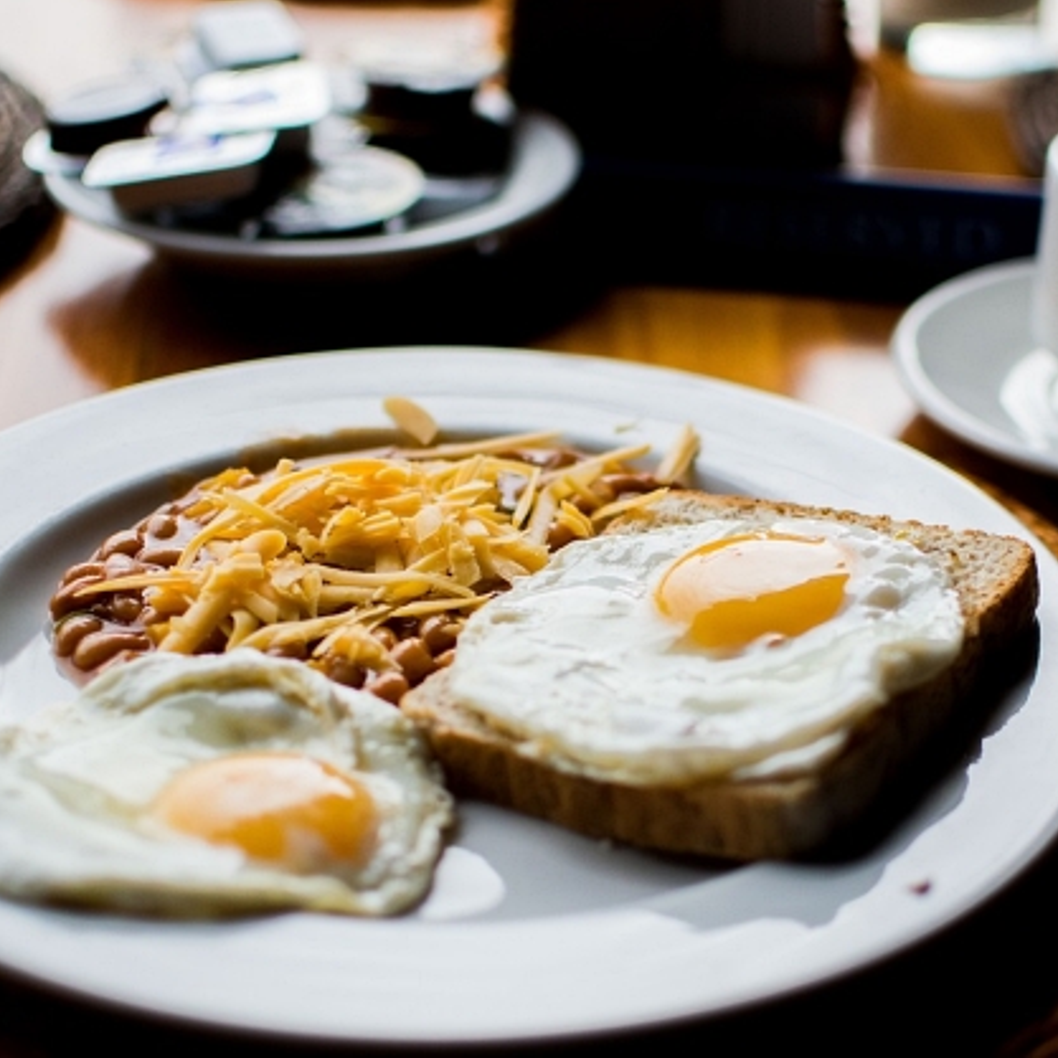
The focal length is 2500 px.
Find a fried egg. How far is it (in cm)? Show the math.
Location: (706, 645)
Opposite edges: (447, 686), (960, 610)
Size in the image = sqrt((960 - 447)^2 + (686 - 610)^2) = 519 px
True size: about 10.6 cm
Distance from the camera = focal length * true size / size in the image = 2500 * 10.6 / 519 = 51.1 cm
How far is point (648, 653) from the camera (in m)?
0.51
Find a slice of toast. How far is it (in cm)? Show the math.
Location: (775, 797)
Opposite edges: (460, 792), (1033, 615)
Size in the image = sqrt((1033 - 460)^2 + (792 - 615)^2) = 600 px
True size: about 11.8 cm
Distance from the camera = focal length * true size / size in the image = 2500 * 11.8 / 600 = 49.2 cm
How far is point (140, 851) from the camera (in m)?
0.46
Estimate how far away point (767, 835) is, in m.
0.48
